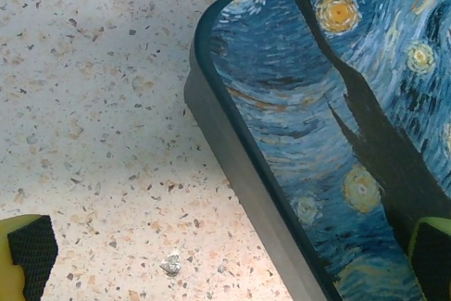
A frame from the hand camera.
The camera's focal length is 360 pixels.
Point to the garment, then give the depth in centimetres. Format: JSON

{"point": null, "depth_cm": null}

